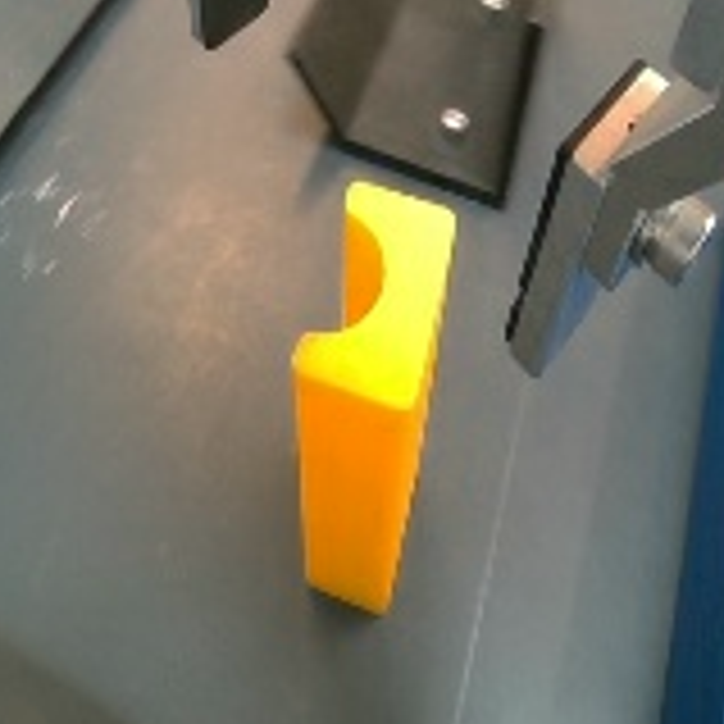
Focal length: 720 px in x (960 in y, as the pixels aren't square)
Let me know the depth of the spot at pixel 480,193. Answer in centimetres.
About 32cm.
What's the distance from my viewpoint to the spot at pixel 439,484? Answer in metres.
Somewhere near 0.26m.
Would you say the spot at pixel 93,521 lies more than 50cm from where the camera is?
no
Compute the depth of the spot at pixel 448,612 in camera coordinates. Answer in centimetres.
Roughly 24cm.
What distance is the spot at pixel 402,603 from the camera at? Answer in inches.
The depth is 10in.
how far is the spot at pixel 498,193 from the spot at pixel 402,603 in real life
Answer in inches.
~6in
